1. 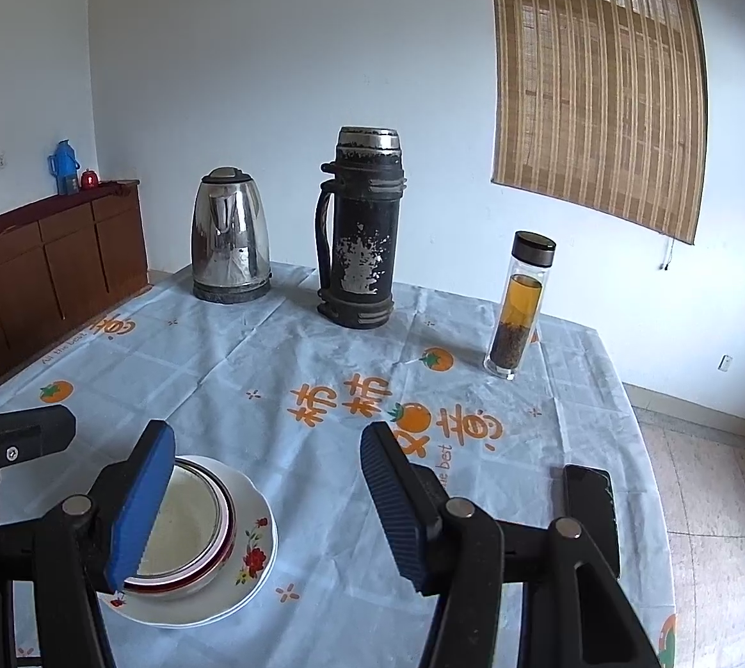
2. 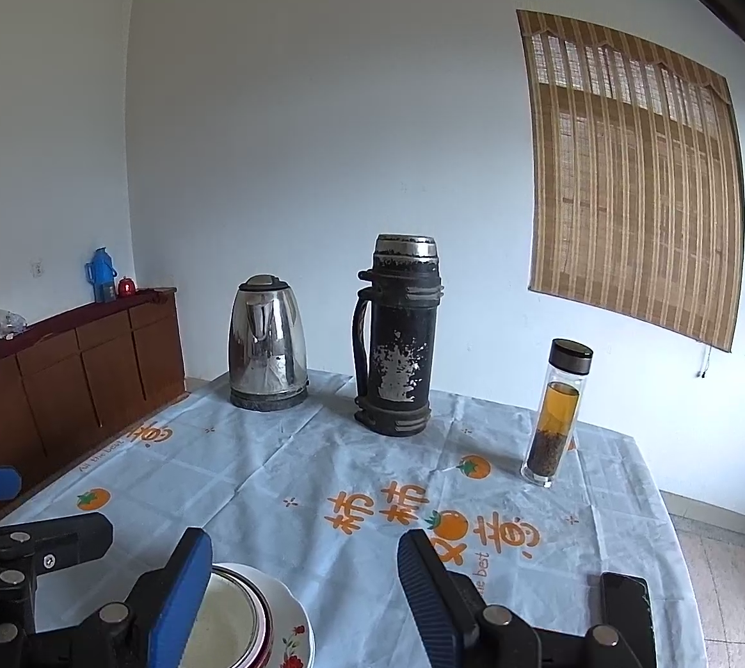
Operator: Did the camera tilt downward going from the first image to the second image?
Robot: no
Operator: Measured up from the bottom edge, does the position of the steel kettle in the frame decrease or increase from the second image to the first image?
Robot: increase
